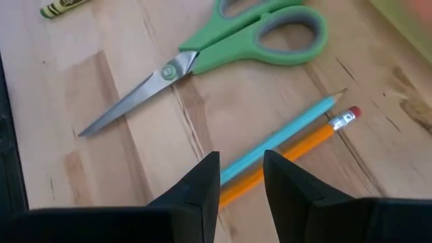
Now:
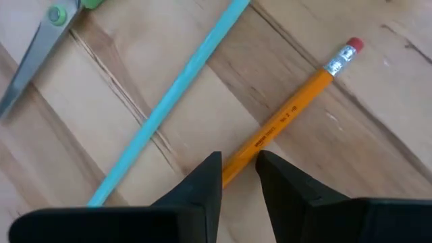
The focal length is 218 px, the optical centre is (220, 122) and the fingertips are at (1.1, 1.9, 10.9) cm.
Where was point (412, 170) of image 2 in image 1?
out of view
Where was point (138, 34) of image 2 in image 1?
[225, 103]
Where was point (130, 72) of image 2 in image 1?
[210, 131]
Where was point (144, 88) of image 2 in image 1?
[217, 146]
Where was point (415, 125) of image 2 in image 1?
out of view
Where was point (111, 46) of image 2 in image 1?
[200, 106]
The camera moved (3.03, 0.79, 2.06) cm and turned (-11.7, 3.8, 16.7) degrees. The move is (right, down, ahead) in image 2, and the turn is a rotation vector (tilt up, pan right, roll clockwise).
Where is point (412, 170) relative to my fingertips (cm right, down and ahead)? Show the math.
Same point in image 1: out of view, so can't triangulate
Depth ≈ 9.9 cm
Right of the camera ≈ 8.9 cm
Down from the camera ≈ 2.2 cm
Offset = (right, down, depth) - fingertips = (8.9, 2.2, 9.9) - (1.1, 1.9, 10.9) = (7.8, 0.3, -1.0) cm
Would closing now pinch that exact spot? no
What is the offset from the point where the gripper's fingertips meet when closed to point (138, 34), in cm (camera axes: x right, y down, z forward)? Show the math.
Same point in image 1: (225, 103)
Lens distortion: small
Corrected for the turn = (225, 103) rotated by (11.7, -3.8, -16.7) degrees = (198, 59)
Shift in x = 198 - 138 = 60 px
Pixels from centre = 198 - 220 = -22 px
Depth = (focal length * move right - pixels from centre * move ahead) / shift = (218 * 3.03 - (-22) * 2.06) / 60 = (660.54 - (-45.32)) / 60 = 705.86 / 60 = 11.8 cm
Right of the camera = (x - centre x) * depth / focal length = (138 - 220) * 11.8 / 218 = -4.4 cm
Down from the camera = (y - centre y) * depth / focal length = (34 - 122) * 11.8 / 218 = -4.8 cm
Offset = (right, down, depth) - fingertips = (-4.4, -4.8, 11.8) - (1.1, 1.9, 10.9) = (-5.5, -6.7, 0.9) cm
Would closing now pinch that exact spot? no
